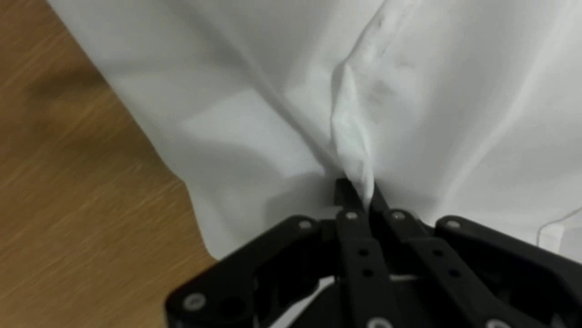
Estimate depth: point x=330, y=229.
Its depth is about 128 mm.
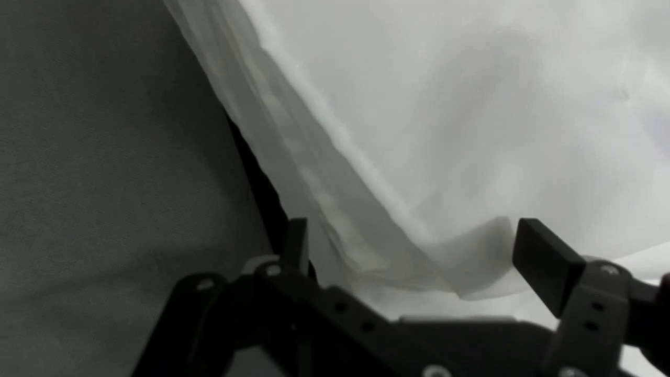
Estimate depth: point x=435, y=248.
Its depth is about 162 mm.
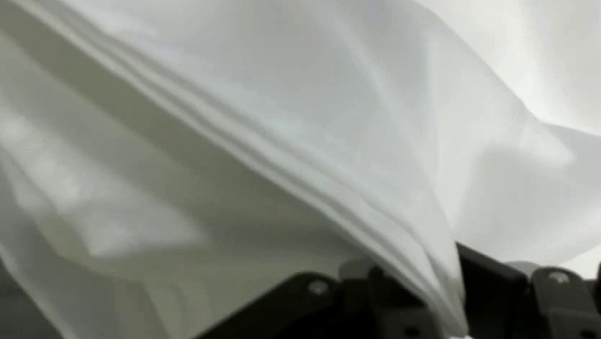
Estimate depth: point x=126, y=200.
Its depth is about 170 mm.
